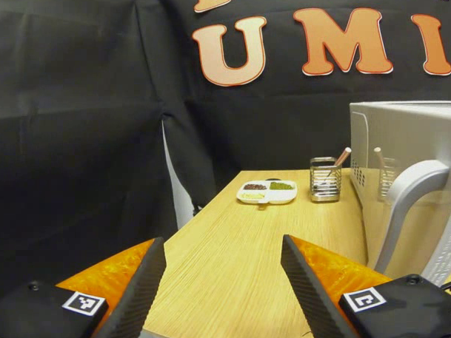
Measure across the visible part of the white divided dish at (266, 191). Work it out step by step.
Actual span ≈ 16.9 cm
Edge pixels: (238, 191), (297, 191)
Span in the image = 297 - 238 = 59 px
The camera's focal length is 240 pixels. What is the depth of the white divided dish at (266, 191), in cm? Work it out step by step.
Distance from the camera = focal length · actual span / span in the image = 240 · 16.9 / 59 = 68.7 cm
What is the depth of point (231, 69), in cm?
93.5
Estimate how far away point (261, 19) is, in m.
0.834
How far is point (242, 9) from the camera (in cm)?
86.3
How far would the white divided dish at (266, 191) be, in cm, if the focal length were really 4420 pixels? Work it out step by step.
Distance from the camera = focal length · actual span / span in the image = 4420 · 16.9 / 59 = 1266.1 cm
